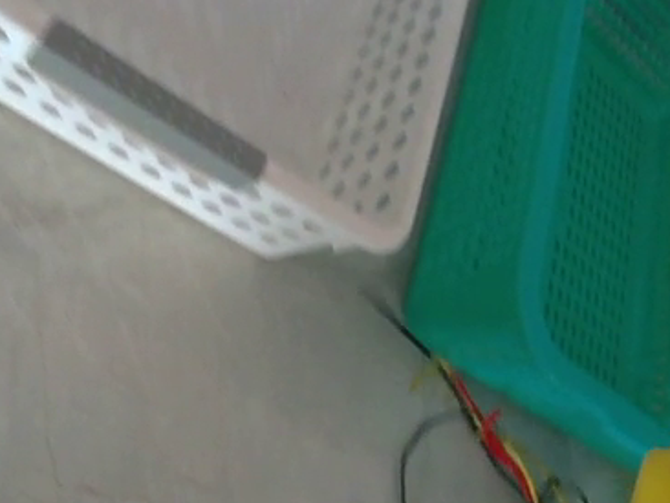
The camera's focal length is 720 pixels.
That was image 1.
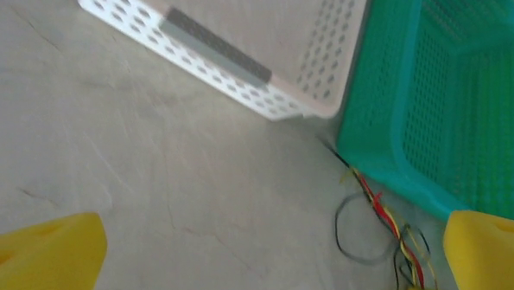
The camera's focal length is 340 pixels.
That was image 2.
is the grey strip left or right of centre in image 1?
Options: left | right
left
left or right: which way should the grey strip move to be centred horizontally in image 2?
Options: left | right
right
